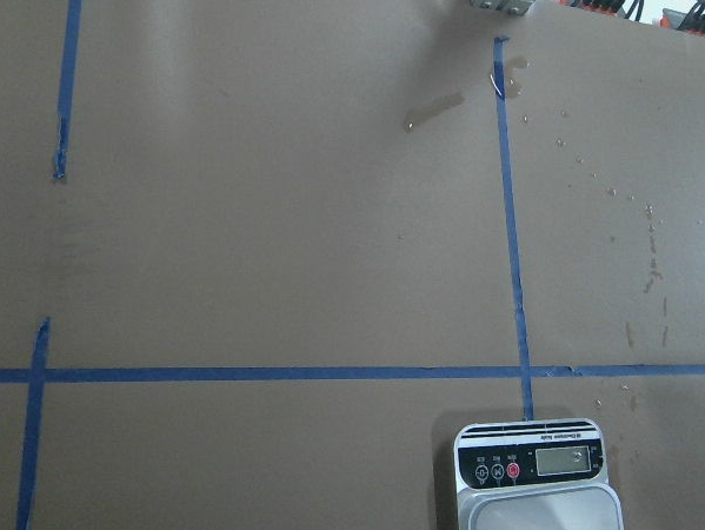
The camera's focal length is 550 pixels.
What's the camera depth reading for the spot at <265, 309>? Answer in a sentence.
I'd estimate 44.5 centimetres.
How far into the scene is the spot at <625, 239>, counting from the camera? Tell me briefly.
About 57.1 centimetres.
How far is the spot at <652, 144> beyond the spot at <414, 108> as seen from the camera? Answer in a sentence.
It's 8.3 centimetres deeper.
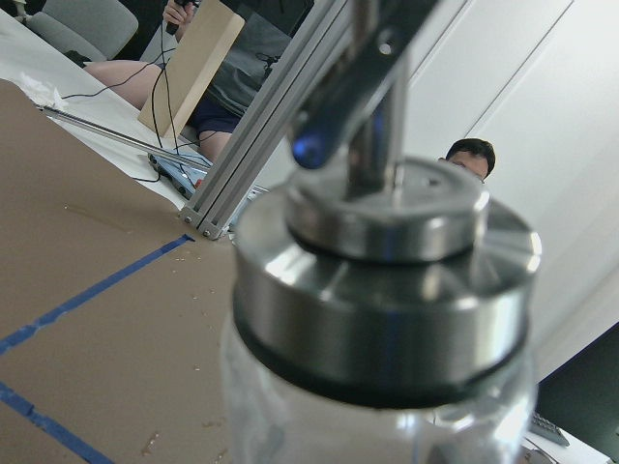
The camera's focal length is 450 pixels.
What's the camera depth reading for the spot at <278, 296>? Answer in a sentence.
I'd estimate 20.5 centimetres.
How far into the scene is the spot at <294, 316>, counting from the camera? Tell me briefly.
About 20.0 centimetres.
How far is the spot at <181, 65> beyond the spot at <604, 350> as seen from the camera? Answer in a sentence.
It's 49.2 centimetres deeper.
